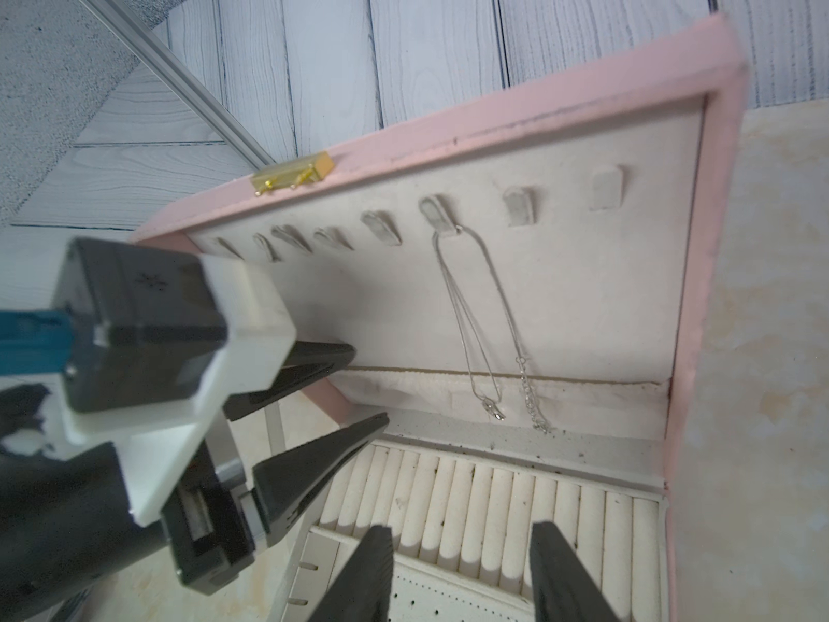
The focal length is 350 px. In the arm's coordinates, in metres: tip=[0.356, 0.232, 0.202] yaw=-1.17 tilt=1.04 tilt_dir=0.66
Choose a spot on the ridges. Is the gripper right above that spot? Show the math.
Ridges: at (504, 512)
Where the gripper would land: (568, 539)
Gap right in the picture ≈ -0.026 m
Gap up in the picture ≈ 0.012 m
Picture right, in the arm's axes = (cos(yaw), sin(yaw)) = (cos(-1.17), sin(-1.17)) = (0.390, -0.921)
Picture up, in the arm's axes = (-sin(yaw), cos(yaw)) = (0.921, 0.390)
Move = gap right · picture right + gap up · picture up = -0.026 · (0.390, -0.921) + 0.012 · (0.921, 0.390) = (0.001, 0.029) m
Target = tip + move = (0.356, 0.232) + (0.001, 0.029) = (0.357, 0.261) m
Distance to move = √(0.001² + 0.029²) = 0.029 m
Lined up (within 0.02 m)? 0.029 ≥ 0.02, so no
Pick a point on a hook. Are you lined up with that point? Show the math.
Hook: at (437, 212)
Where the gripper would land: (568, 539)
Gap right in the picture ≈ 0.003 m
Gap up in the picture ≈ 0.084 m
Picture right, in the arm's axes = (cos(yaw), sin(yaw)) = (cos(-1.17), sin(-1.17)) = (0.390, -0.921)
Picture up, in the arm's axes = (-sin(yaw), cos(yaw)) = (0.921, 0.390)
Move = gap right · picture right + gap up · picture up = 0.003 · (0.390, -0.921) + 0.084 · (0.921, 0.390) = (0.079, 0.030) m
Target = tip + move = (0.356, 0.232) + (0.079, 0.030) = (0.435, 0.262) m
Distance to move = √(0.079² + 0.030²) = 0.085 m
Lined up (within 0.02 m)? 0.085 ≥ 0.02, so no
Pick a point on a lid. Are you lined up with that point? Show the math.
Lid: at (586, 280)
Where the gripper would land: (568, 539)
Gap right in the picture ≈ 0.044 m
Gap up in the picture ≈ 0.069 m
Picture right, in the arm's axes = (cos(yaw), sin(yaw)) = (cos(-1.17), sin(-1.17)) = (0.390, -0.921)
Picture up, in the arm's axes = (-sin(yaw), cos(yaw)) = (0.921, 0.390)
Move = gap right · picture right + gap up · picture up = 0.044 · (0.390, -0.921) + 0.069 · (0.921, 0.390) = (0.081, -0.014) m
Target = tip + move = (0.356, 0.232) + (0.081, -0.014) = (0.437, 0.218) m
Distance to move = √(0.081² + (-0.014)²) = 0.082 m
Lined up (within 0.02 m)? 0.082 ≥ 0.02, so no
